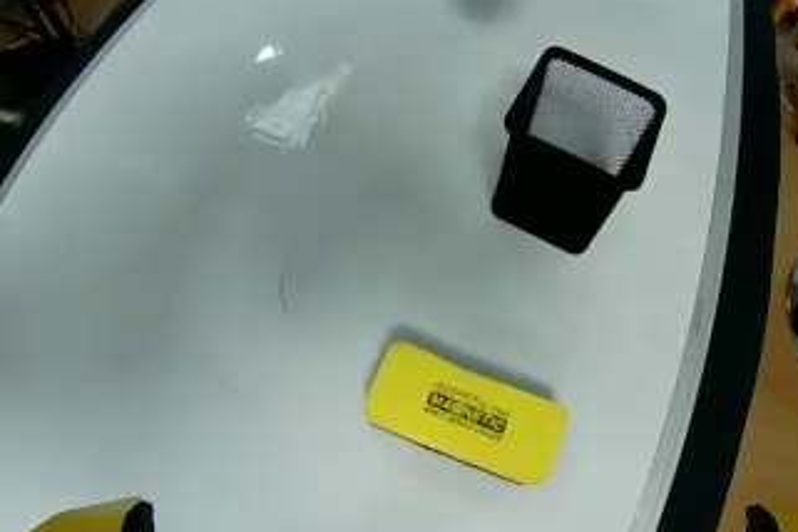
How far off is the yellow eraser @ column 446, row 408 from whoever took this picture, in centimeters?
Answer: 28.1 cm.
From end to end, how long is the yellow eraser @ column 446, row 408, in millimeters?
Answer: 107 mm.
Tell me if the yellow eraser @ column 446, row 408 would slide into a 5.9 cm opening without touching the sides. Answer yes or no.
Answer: Yes.
